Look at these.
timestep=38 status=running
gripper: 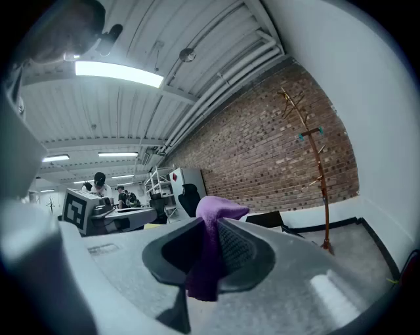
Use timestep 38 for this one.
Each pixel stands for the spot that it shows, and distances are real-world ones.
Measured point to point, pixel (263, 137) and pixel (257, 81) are 3.3 ft apart.
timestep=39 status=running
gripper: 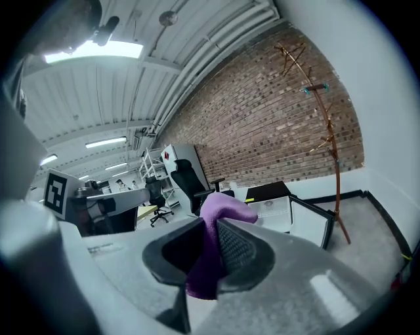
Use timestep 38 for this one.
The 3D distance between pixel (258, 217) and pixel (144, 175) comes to 17.1 ft.
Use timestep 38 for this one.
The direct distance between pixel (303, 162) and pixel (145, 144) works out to 12.0 ft.
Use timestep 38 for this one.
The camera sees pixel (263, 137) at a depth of 4.4 ft.
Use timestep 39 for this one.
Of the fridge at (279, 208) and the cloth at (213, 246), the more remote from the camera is the fridge.
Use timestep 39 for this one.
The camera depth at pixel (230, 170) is 5.7 ft.
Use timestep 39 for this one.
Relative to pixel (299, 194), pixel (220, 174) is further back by 2.8 ft.
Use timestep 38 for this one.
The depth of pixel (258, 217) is 3.5 ft.
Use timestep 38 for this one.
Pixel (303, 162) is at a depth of 3.3 ft.
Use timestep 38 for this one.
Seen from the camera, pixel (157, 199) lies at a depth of 7.7 ft.
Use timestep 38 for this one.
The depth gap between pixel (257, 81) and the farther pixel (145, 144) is 4.8 ft.
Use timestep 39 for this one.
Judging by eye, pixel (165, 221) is 6.7 ft from the camera.
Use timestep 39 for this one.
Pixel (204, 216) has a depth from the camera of 0.4 ft.
